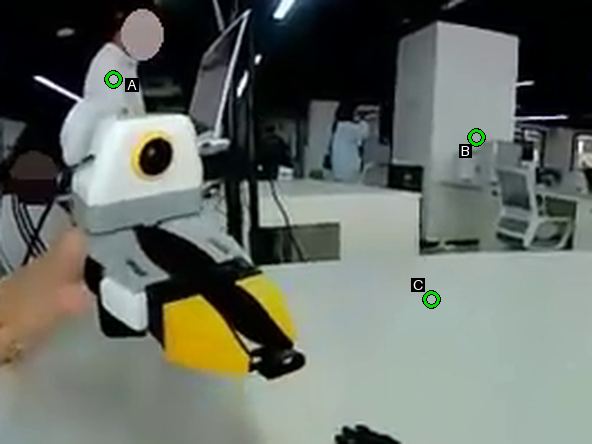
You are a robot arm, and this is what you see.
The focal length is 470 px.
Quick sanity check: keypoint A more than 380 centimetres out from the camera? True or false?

False.

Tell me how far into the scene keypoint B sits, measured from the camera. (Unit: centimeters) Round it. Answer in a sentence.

I'd estimate 472 centimetres.

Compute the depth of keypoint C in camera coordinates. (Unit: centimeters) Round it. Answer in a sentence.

I'd say 47 centimetres.

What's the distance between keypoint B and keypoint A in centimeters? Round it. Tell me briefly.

About 395 centimetres apart.

